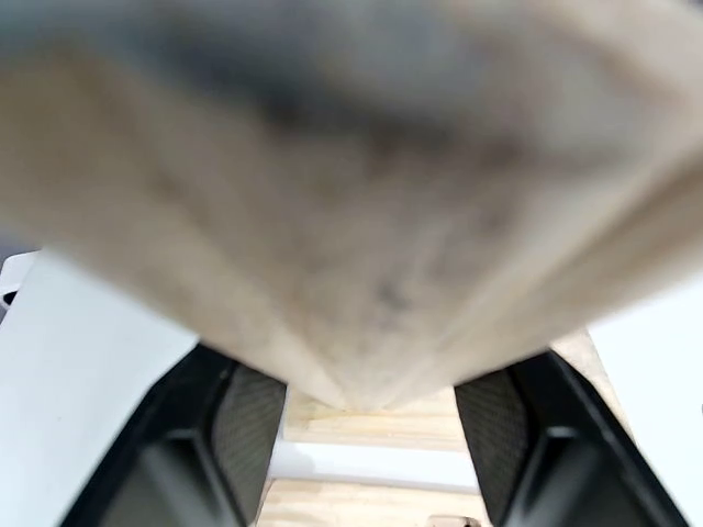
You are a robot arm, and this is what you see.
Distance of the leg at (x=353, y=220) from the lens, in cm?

~6.5 cm

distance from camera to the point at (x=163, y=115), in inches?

~2.8 in

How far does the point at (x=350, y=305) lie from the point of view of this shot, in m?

~0.068 m

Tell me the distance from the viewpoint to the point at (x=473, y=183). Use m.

~0.065 m

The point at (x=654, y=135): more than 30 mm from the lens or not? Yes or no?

yes

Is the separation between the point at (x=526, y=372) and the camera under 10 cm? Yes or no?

yes

